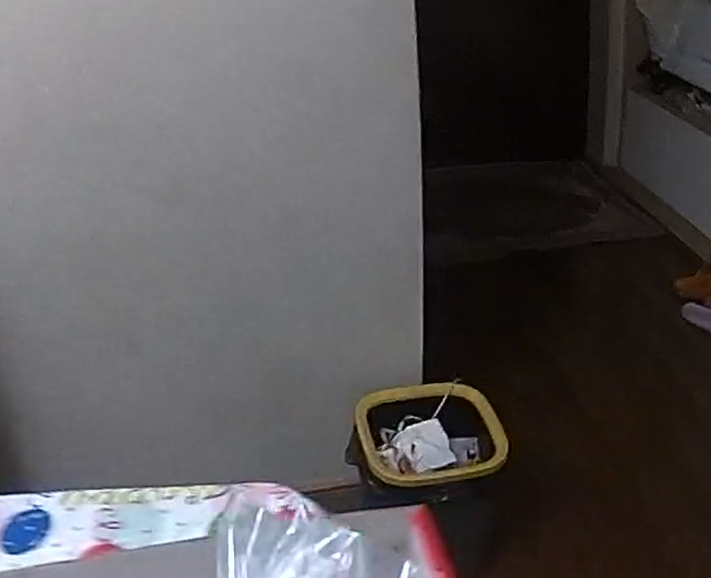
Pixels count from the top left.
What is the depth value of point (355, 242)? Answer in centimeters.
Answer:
Roughly 128 cm
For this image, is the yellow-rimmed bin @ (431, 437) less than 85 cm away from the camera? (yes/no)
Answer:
No
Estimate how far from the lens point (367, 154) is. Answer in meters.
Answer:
Roughly 1.22 m
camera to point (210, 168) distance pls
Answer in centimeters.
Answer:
Roughly 117 cm
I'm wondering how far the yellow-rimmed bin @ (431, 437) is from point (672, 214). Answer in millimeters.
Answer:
Roughly 1709 mm
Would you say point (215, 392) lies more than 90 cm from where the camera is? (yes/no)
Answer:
Yes
